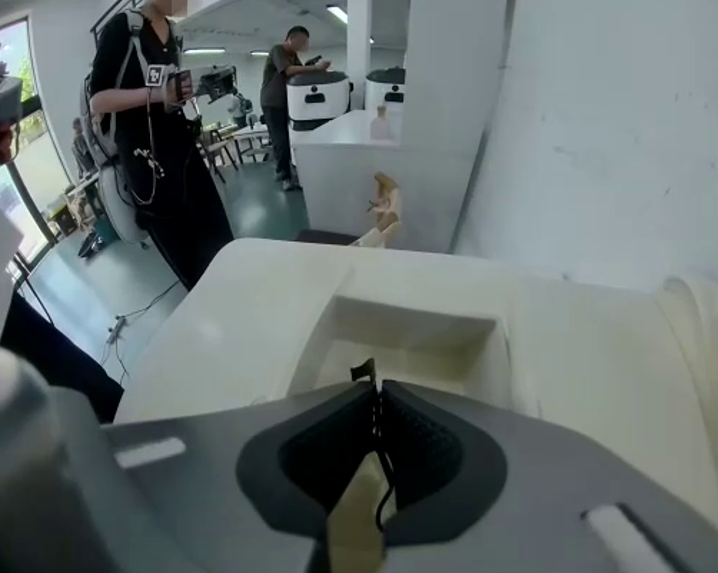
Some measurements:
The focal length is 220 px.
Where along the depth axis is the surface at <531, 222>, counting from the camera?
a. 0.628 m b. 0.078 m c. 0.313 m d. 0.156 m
c
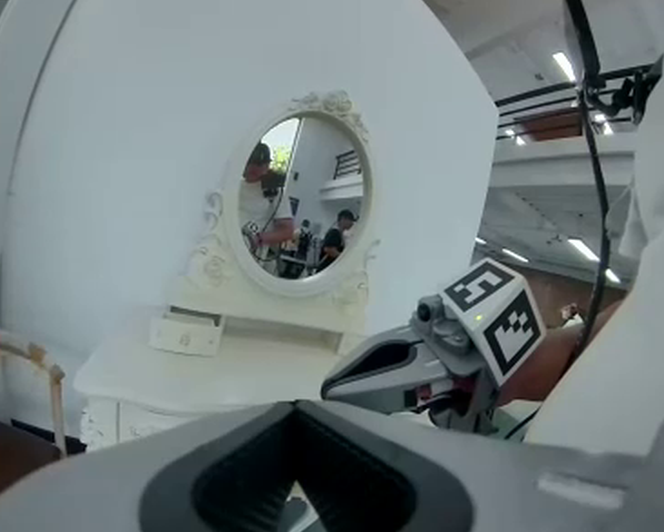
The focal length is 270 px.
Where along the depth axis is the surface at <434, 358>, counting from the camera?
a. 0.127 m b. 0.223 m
b
